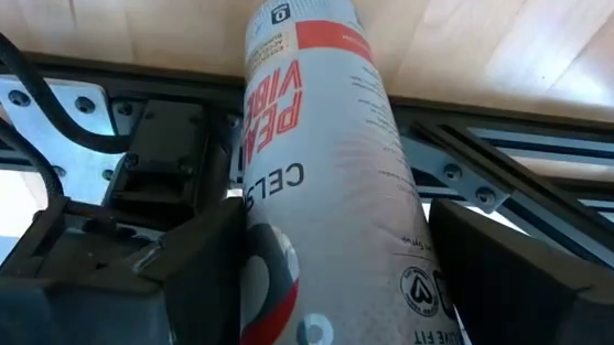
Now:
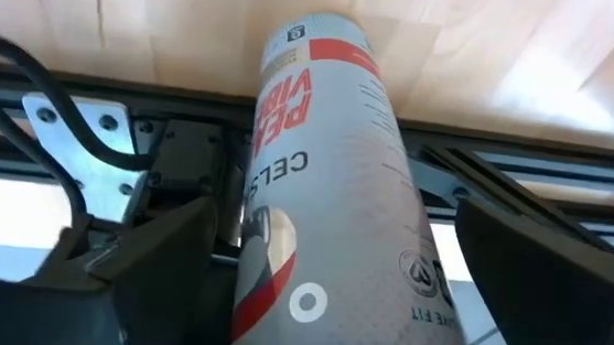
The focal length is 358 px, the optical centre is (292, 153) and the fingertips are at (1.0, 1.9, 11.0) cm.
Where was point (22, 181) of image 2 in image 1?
out of view
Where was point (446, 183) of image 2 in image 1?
[438, 161]
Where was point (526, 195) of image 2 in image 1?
[521, 172]
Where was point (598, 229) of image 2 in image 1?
[596, 205]
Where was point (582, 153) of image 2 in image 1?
[575, 127]
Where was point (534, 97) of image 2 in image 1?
[526, 71]
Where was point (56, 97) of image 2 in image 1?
[30, 80]
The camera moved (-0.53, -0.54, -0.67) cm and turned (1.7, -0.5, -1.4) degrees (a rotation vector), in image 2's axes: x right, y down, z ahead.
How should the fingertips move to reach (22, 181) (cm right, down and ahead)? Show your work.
Same point in image 1: out of view, so can't triangulate
Estimated depth ≈ 21.6 cm
Right of the camera ≈ -16.5 cm
Down from the camera ≈ 1.7 cm
Offset = (right, down, depth) - fingertips = (-16.5, 1.7, 21.6) - (1.0, 1.9, 11.0) = (-17.5, -0.2, 10.6) cm
Between the fingers? no
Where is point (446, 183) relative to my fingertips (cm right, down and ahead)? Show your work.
Same point in image 1: (438, 161)
Lens distortion: small
Without the rotation = (438, 161) rotated by (-1.7, 0.5, 1.4) degrees = (441, 175)
Disparity in y = 175 - 183 = -8 px, too small to triangulate
Estimated depth ≈ 19.2 cm
Right of the camera = (x - centre x) × depth / focal length = (446 - 292) × 19.2 / 358 = 8.3 cm
Down from the camera = (y - centre y) × depth / focal length = (183 - 153) × 19.2 / 358 = 1.6 cm
Offset = (right, down, depth) - fingertips = (8.3, 1.6, 19.2) - (1.0, 1.9, 11.0) = (7.3, -0.3, 8.2) cm
Between the fingers? no
